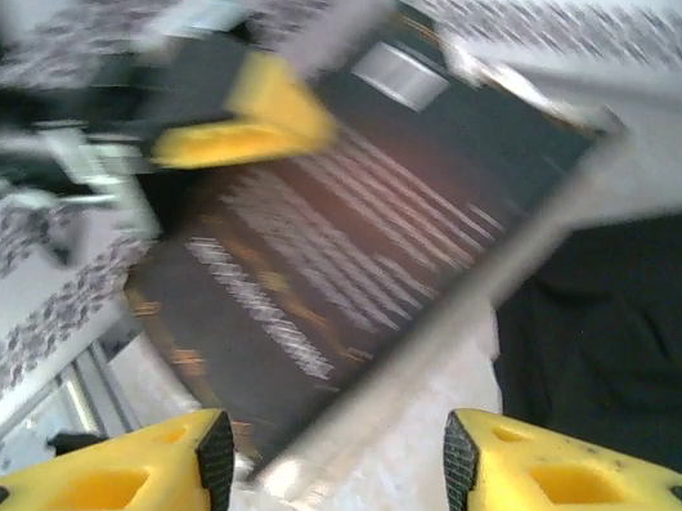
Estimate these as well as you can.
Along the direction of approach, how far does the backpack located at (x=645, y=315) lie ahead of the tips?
Roughly 235 mm ahead of the tips.
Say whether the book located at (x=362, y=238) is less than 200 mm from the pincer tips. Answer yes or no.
yes
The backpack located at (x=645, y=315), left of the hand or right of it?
From what I can see, right.
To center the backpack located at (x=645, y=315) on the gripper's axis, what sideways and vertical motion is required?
It's 224 mm right and 133 mm down in the gripper's frame.
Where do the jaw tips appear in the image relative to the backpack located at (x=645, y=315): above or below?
The jaw tips appear below the backpack located at (x=645, y=315) in the image.
